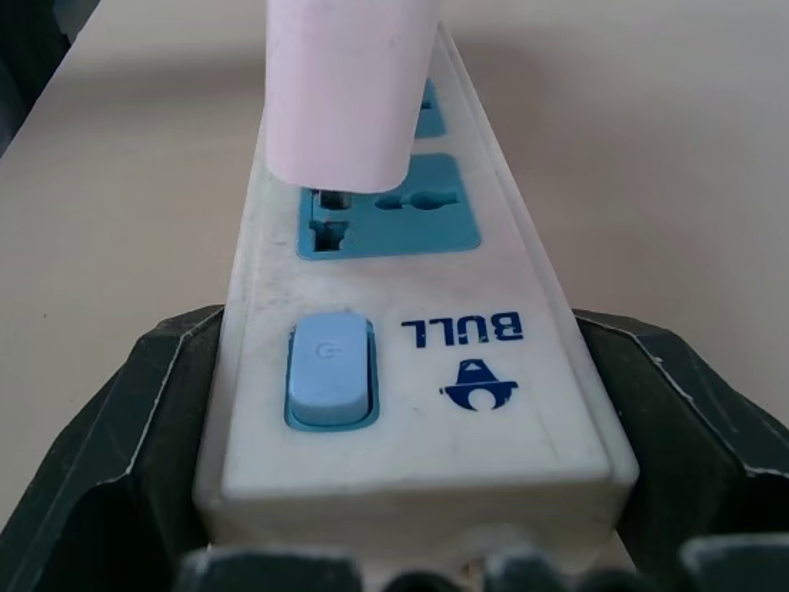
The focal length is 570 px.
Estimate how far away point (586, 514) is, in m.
0.069
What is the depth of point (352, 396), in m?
0.071
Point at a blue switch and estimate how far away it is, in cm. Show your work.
Pixel: (329, 385)
Opposite edges: (289, 370), (370, 370)
Size in the image = 370 − 289 = 81 px
True size ≈ 1.1 cm
Distance from the camera = focal length × true size / size in the image = 570 × 1.1 / 81 = 7.7 cm
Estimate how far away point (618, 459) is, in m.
0.066
